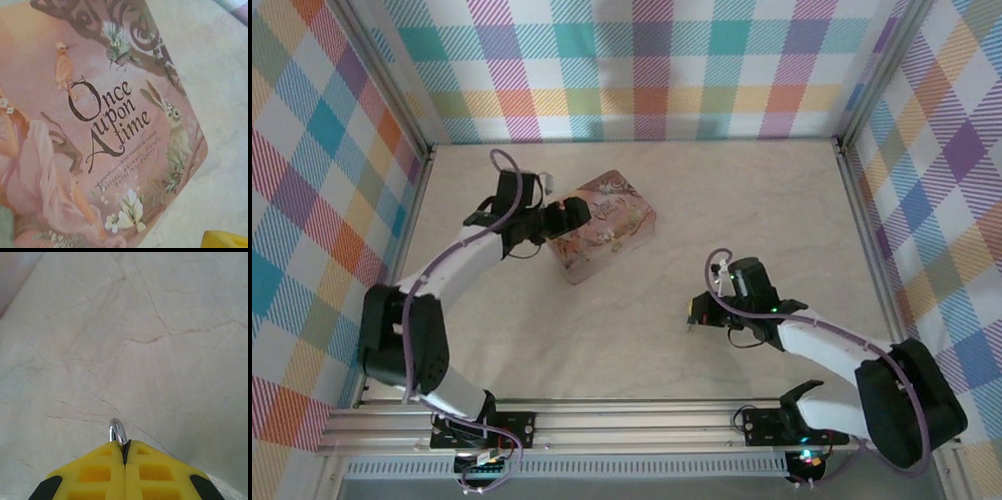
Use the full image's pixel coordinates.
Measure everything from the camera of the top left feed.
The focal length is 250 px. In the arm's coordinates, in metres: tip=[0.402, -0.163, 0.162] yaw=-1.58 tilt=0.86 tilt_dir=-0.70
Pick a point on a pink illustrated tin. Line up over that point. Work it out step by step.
Pink illustrated tin: pixel (53, 144)
Spot straight below the gripper: (35, 228)
Gap right in the picture: about 0.009 m
Gap up in the picture: about 0.048 m
Picture right, in the arm's axes = (cos(yaw), sin(yaw)) = (cos(-1.58), sin(-1.58)) = (-0.009, -1.000)
Picture up, in the arm's axes = (-sin(yaw), cos(yaw)) = (1.000, -0.009)
Move = gap right * picture right + gap up * picture up = 0.009 * (-0.009, -1.000) + 0.048 * (1.000, -0.009) = (0.048, -0.009) m
New position = tip + move = (0.402, -0.163) + (0.048, -0.009) = (0.450, -0.172) m
Length of the move = sqrt(0.048^2 + (-0.009)^2) = 0.049 m
Lined up before the move (within 0.02 m)? 0.049 >= 0.02, so no
